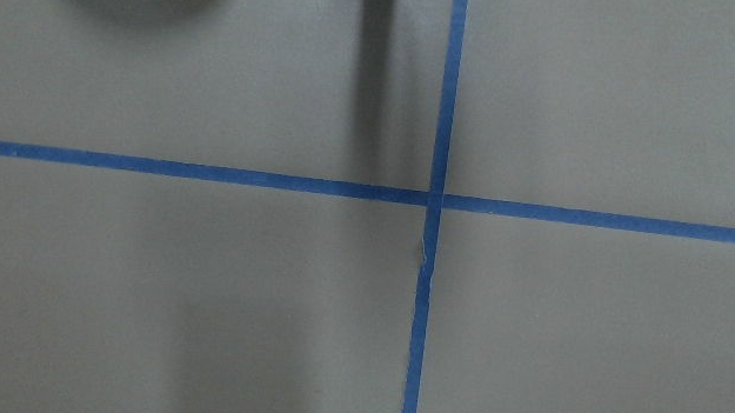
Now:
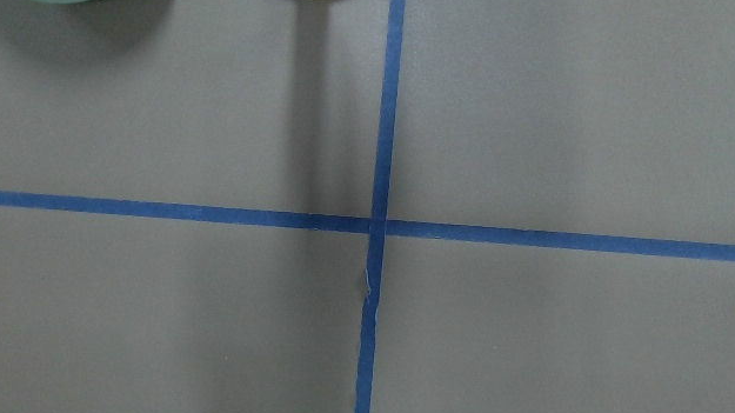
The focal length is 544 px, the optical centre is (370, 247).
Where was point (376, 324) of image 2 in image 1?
[431, 290]
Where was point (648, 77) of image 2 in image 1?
[690, 71]
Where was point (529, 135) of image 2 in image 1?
[579, 120]
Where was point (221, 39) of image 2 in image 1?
[289, 9]
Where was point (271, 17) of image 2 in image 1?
out of view
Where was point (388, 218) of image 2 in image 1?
[445, 192]
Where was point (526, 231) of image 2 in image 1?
[571, 209]
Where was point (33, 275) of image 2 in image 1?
[99, 233]
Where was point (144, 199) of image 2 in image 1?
[210, 163]
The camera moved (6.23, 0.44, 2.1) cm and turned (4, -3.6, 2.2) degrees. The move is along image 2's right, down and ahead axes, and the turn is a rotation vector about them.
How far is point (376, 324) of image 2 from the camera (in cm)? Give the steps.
In image 1: (431, 290)
Lens distortion: small
Corrected for the turn = (431, 290) rotated by (-4, 3.6, -2.2) degrees = (469, 326)
Parallax in x = 469 - 376 = 93 px
Pixels from centre = 469 - 370 = 99 px
Depth = (focal length * move right - pixels from centre * move ahead) / parallax = (544 * 6.23 - 99 * 2.1) / 93 = (3389.12 - 207.9) / 93 = 3181.22 / 93 = 34.2 cm
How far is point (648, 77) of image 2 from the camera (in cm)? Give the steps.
In image 1: (690, 71)
Lens distortion: small
Corrected for the turn = (690, 71) rotated by (-4, 3.6, -2.2) degrees = (724, 93)
Parallax in x = 724 - 648 = 76 px
Pixels from centre = 724 - 370 = 354 px
Depth = (focal length * move right - pixels from centre * move ahead) / parallax = (544 * 6.23 - 354 * 2.1) / 76 = (3389.12 - 743.4) / 76 = 2645.72 / 76 = 34.8 cm
